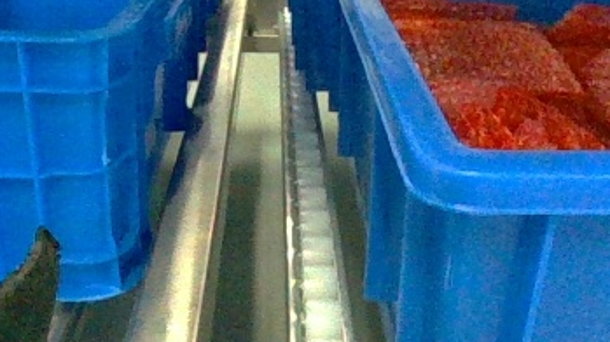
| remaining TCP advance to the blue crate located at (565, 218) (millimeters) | 102 |
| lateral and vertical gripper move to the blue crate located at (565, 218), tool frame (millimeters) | right by 86, down by 67 |
